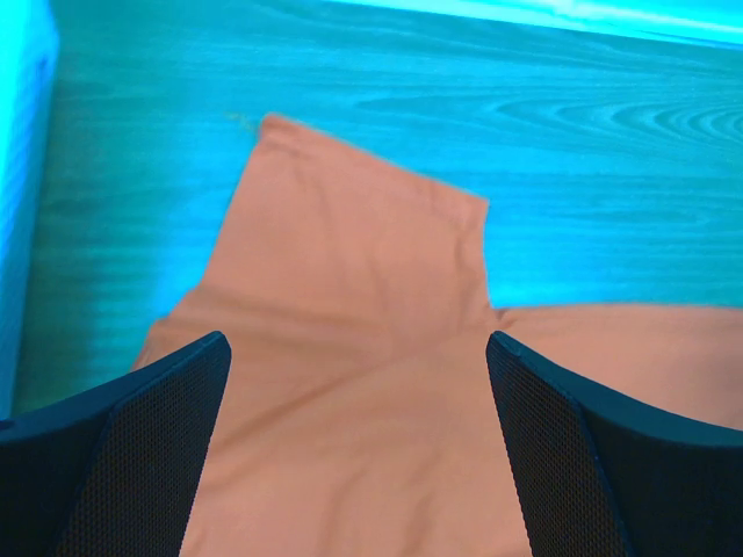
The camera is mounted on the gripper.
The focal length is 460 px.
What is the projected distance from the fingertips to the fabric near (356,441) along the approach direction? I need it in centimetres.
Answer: 2.4 centimetres
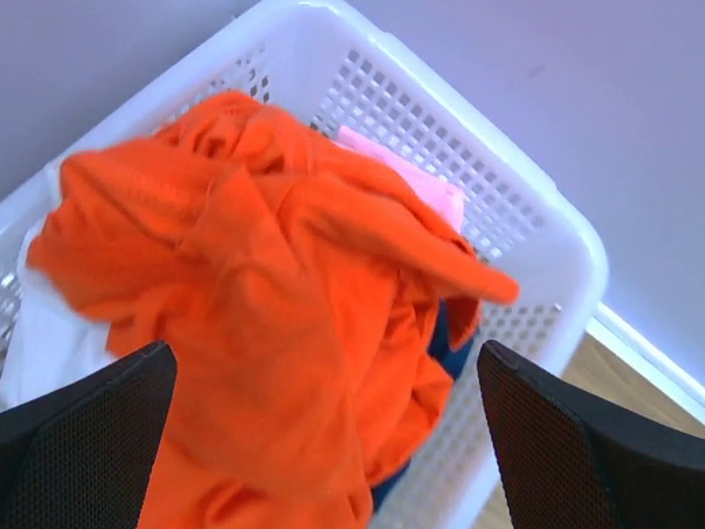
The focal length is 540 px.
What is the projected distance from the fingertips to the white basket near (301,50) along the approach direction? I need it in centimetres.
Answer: 23.5 centimetres
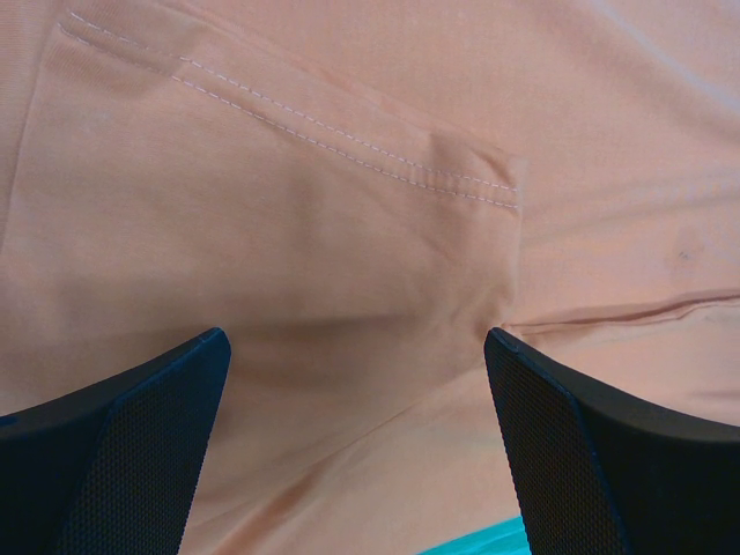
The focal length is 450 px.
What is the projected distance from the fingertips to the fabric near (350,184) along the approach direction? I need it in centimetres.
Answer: 4.9 centimetres
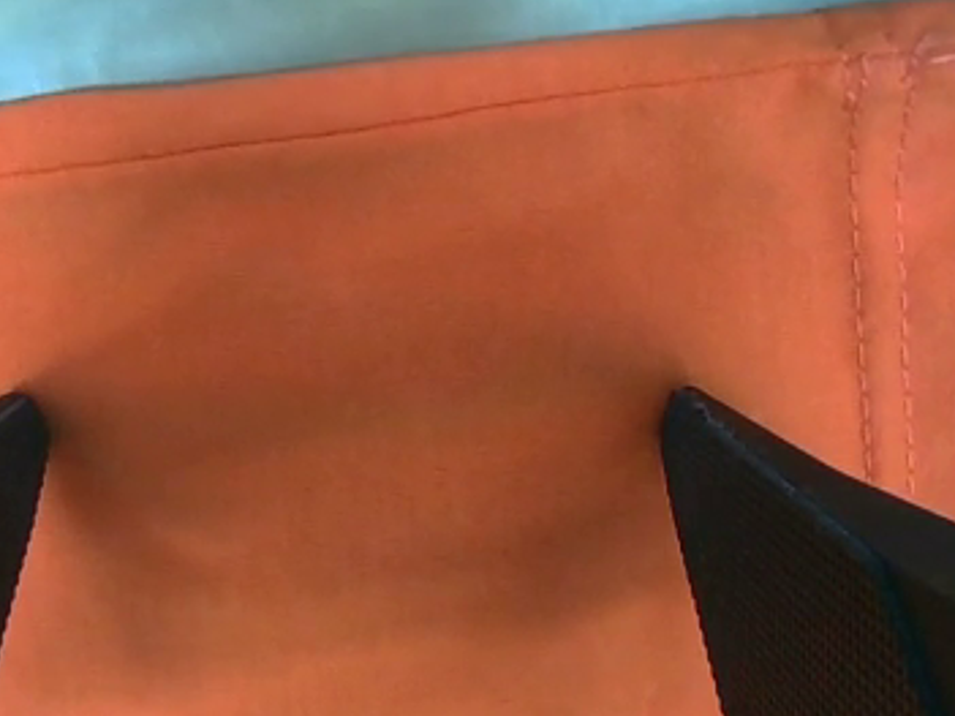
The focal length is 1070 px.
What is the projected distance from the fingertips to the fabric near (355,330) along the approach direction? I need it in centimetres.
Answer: 1.2 centimetres
